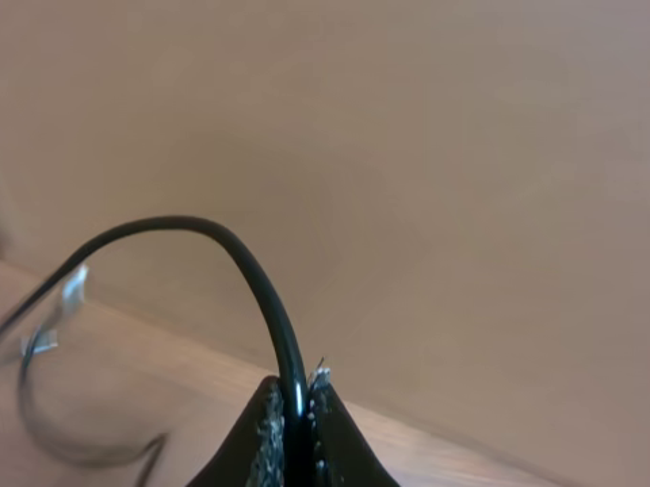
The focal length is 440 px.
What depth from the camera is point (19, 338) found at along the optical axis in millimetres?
385

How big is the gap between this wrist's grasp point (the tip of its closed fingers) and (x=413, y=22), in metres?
0.17

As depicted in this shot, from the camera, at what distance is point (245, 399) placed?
1.341ft

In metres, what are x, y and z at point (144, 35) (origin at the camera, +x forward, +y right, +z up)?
(0.234, -0.099, 0.113)

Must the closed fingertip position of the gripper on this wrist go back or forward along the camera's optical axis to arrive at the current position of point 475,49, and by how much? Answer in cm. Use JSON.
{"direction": "forward", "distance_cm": 10.4}

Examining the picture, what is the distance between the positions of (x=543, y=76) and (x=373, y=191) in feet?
0.34

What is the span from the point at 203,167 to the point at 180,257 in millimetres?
103

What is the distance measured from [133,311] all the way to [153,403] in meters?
0.10

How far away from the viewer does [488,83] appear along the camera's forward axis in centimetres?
20.8

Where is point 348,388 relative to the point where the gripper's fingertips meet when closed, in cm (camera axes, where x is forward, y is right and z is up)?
(33.3, 2.9, -10.7)

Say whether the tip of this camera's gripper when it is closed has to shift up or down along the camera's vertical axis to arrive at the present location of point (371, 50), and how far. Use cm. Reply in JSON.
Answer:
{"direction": "up", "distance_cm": 12.6}

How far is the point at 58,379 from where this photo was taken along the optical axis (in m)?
0.37

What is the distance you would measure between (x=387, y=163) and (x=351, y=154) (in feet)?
0.07

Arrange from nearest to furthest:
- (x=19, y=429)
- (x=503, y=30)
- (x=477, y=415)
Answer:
(x=503, y=30) → (x=19, y=429) → (x=477, y=415)

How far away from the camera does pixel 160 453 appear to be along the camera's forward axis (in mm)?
360

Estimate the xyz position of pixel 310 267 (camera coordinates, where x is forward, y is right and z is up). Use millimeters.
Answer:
(325, -11, -17)

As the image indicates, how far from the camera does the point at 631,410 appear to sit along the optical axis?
344mm

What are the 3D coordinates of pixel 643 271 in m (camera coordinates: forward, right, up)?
(0.257, 0.180, -0.016)

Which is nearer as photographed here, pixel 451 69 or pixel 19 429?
pixel 451 69

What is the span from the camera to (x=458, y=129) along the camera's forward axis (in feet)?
0.74

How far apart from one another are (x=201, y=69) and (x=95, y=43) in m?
0.07

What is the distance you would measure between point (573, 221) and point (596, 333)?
99mm

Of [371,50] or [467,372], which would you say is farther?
[467,372]

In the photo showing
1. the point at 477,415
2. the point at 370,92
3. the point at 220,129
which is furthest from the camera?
the point at 477,415

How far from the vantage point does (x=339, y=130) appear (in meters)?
0.24

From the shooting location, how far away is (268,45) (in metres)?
0.22
